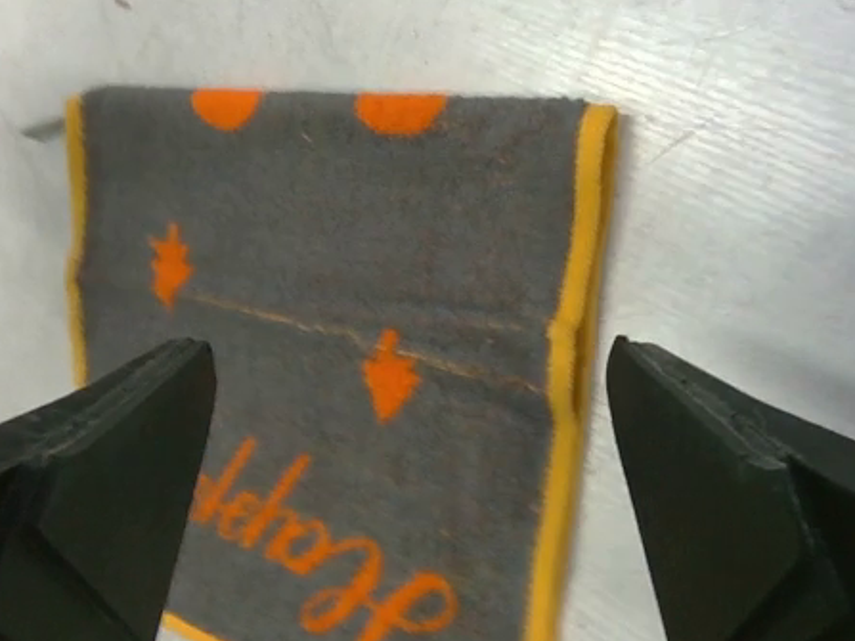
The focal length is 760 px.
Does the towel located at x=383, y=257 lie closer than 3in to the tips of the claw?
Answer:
nope
